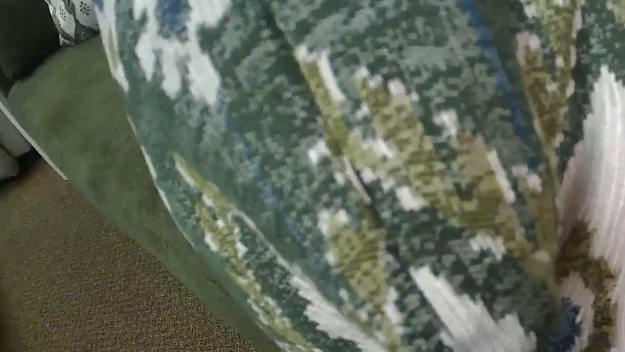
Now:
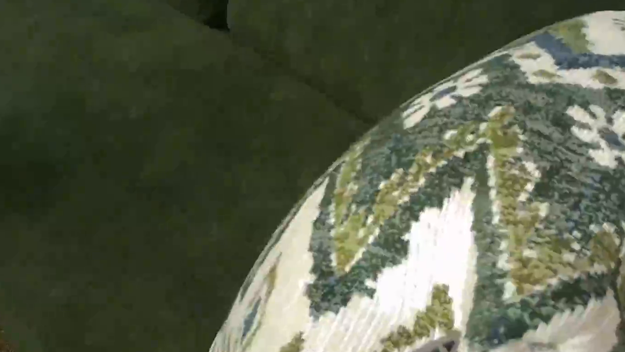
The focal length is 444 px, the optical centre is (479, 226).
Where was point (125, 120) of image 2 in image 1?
hidden
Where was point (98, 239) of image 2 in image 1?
hidden
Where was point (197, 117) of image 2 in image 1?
hidden
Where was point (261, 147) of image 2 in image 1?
hidden
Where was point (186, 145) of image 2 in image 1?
hidden
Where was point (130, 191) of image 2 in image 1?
hidden
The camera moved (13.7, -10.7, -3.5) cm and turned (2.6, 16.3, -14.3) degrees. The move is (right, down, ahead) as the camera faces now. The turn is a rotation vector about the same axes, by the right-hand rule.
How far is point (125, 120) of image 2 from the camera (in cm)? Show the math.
Same point in image 1: hidden, so can't triangulate
Depth by eye: about 59.8 cm
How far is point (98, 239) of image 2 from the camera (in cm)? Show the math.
Same point in image 1: hidden, so can't triangulate
Depth by eye: about 47.8 cm
